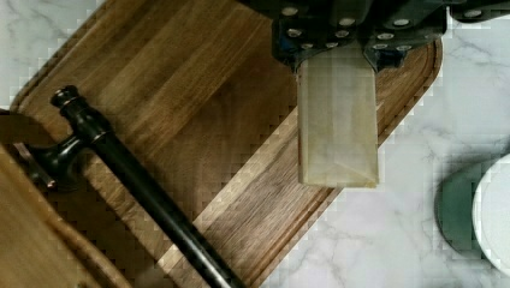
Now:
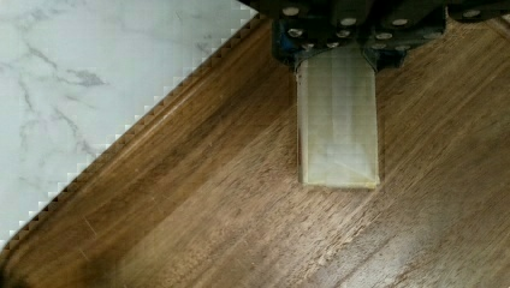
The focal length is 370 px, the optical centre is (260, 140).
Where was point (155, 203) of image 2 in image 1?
[115, 58]
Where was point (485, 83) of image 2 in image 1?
out of view
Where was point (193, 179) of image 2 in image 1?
[139, 40]
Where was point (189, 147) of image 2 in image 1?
[134, 21]
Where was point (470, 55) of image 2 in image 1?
out of view
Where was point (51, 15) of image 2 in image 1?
out of view
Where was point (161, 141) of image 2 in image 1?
[114, 19]
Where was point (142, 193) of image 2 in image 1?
[105, 53]
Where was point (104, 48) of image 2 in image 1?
out of view
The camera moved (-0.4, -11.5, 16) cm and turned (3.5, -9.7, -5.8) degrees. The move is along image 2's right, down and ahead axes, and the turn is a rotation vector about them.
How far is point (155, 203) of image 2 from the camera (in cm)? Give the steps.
Match in image 1: (115, 58)
Lens distortion: small
With the camera's turn undone = (115, 58) rotated by (-3.5, 9.7, 5.8) degrees = (192, 74)
Parallax in y = 74 - 203 = -129 px
Pixels from centre = 74 - 140 = -66 px
Depth = (focal length × move down - pixels from centre × move ahead) / parallax = (370 × (-11.5) - (-66) × 16) / (-129) = (-4255 - (-1056)) / (-129) = -3199 / (-129) = 24.8 cm
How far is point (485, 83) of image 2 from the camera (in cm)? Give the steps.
Match in image 1: out of view, so can't triangulate
Depth ≈ 23.0 cm
